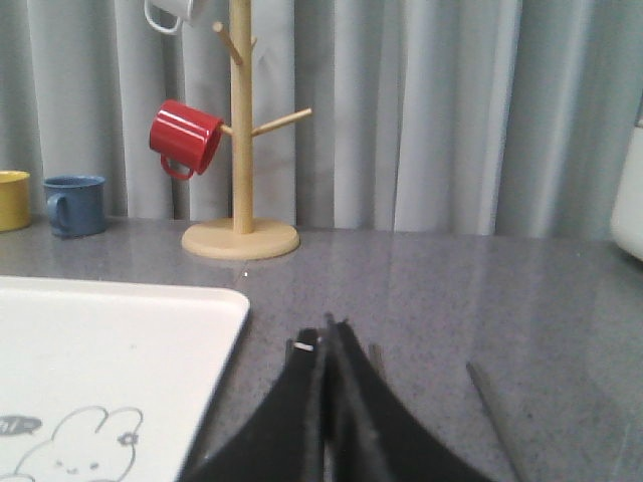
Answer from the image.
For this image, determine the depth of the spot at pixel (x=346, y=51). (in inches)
Roughly 25.9in.
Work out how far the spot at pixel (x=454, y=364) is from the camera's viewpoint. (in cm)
It's about 38.0cm away.
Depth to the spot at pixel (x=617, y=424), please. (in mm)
That's 318mm.
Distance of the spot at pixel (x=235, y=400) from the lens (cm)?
The spot at pixel (x=235, y=400) sits about 32.6cm away.
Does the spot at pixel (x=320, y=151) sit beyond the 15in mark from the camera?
Yes.
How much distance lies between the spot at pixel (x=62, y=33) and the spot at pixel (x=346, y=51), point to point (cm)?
It's about 38.2cm.
